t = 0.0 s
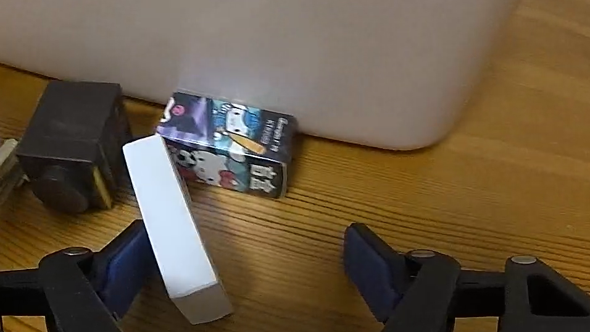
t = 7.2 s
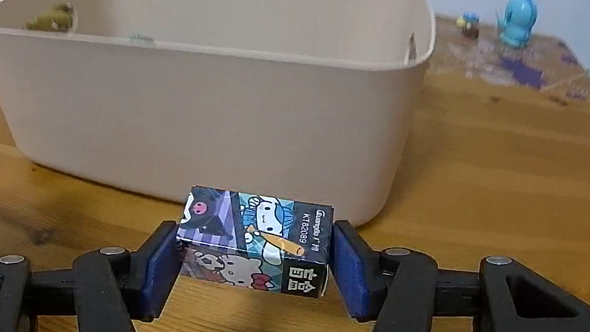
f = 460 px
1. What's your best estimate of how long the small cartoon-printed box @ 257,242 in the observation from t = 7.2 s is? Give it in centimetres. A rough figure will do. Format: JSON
{"result_cm": 4}
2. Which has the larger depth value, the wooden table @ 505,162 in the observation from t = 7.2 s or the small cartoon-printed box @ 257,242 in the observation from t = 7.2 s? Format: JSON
{"result": "wooden table"}
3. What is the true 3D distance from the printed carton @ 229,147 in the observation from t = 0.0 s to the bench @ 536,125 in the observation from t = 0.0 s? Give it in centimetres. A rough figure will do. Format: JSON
{"result_cm": 17}
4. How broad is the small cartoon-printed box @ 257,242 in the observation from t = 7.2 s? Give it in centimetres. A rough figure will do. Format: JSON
{"result_cm": 3}
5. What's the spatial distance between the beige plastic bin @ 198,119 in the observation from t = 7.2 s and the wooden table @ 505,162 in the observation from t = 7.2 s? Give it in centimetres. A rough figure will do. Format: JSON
{"result_cm": 26}
